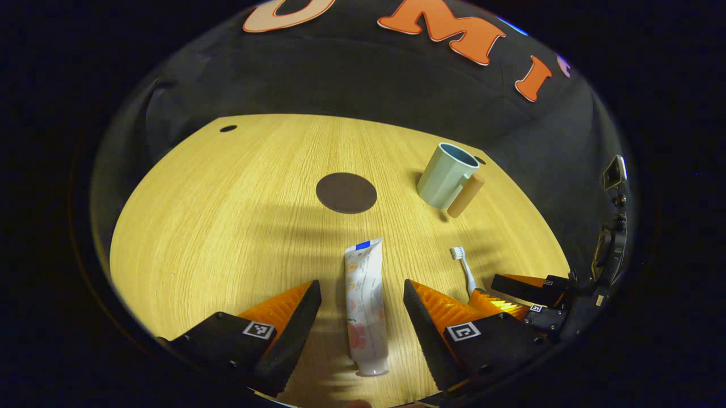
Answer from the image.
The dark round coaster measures 9.5 cm across.
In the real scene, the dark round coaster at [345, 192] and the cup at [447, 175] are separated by 15.8 cm, point to point.
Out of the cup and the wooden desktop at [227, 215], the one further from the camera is the cup.
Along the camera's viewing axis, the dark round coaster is 27.4 cm out.
